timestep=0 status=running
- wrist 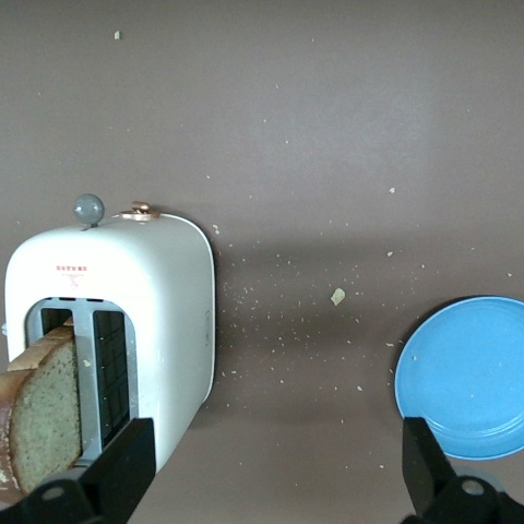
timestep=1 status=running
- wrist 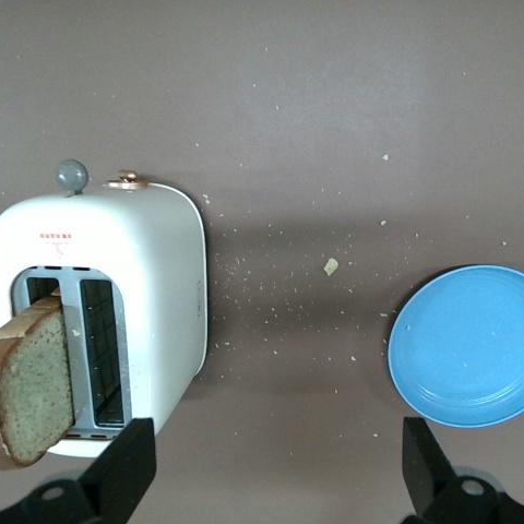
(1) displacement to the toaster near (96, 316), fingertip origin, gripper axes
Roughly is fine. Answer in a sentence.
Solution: Relative to the gripper's fingertips, the toaster near (96, 316) is positioned 16 cm left, 0 cm up and 19 cm forward.
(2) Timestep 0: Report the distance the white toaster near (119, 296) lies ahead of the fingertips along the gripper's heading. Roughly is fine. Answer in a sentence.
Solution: The remaining forward travel before the fingers are even with the white toaster near (119, 296) is 16 cm.
